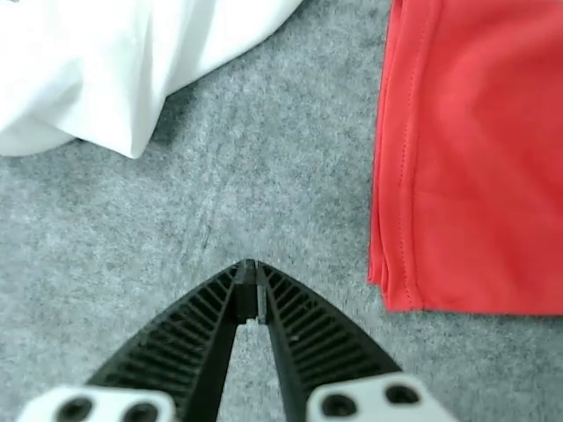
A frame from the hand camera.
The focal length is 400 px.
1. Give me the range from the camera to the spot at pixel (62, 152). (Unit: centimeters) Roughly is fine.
It's 21 centimeters away.
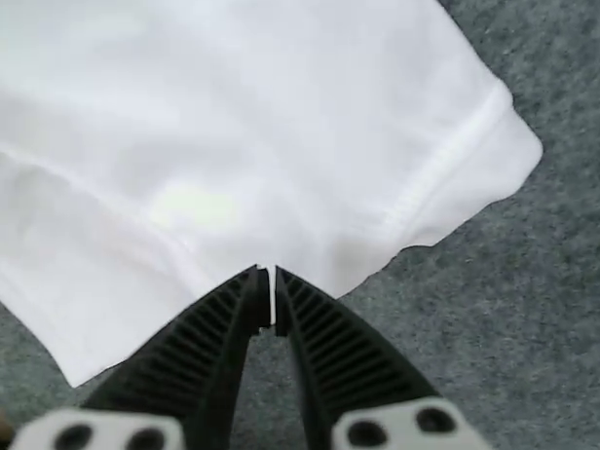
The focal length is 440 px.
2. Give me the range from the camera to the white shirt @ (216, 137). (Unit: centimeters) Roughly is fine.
It's 16 centimeters away.
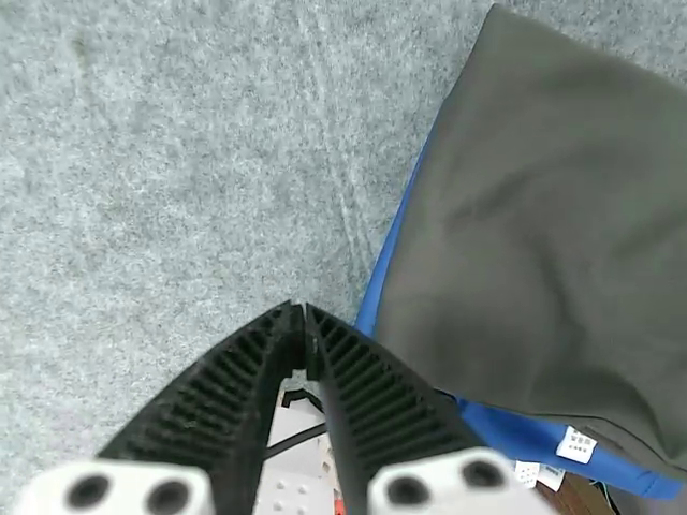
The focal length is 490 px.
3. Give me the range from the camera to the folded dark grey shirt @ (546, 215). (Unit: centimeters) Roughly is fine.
It's 19 centimeters away.
